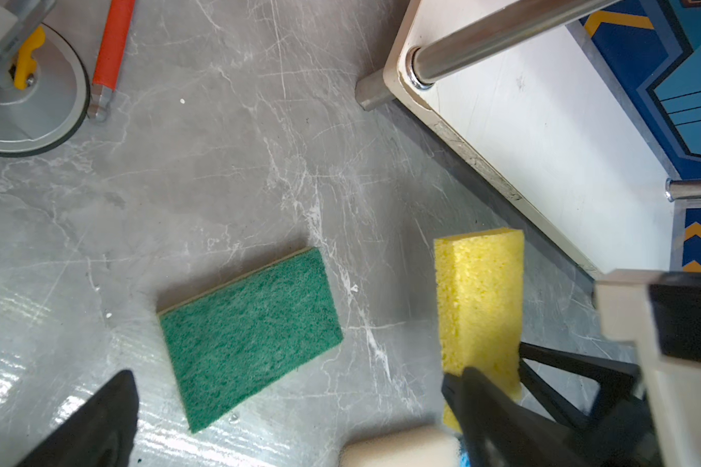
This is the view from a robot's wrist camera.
Along the approach vector, what's the offset from the TCP to the green sponge near <244, 333>? Answer in a sentence.
To be level with the green sponge near <244, 333>, the gripper must still advance 9.6 centimetres.
Is the green sponge near <244, 333> found on the right side of the jaws from the camera's view? Answer yes or no.
no
